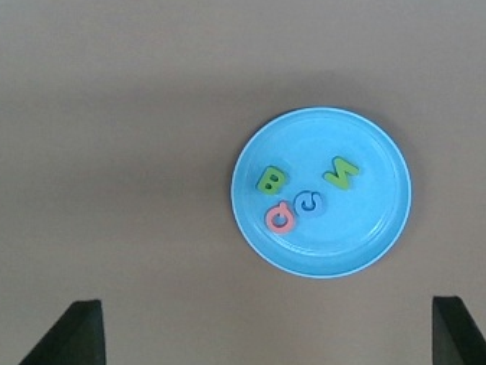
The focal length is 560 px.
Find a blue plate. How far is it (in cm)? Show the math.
Pixel: (348, 237)
Edges: (231, 192), (411, 192)
Apparent size = 411 - 231 = 180 px
Physical size: about 19.9 cm
Distance from the camera = focal length * physical size / apparent size = 560 * 19.9 / 180 = 61.9 cm
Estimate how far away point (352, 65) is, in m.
0.612
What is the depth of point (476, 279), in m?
0.654
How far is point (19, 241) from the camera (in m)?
0.664
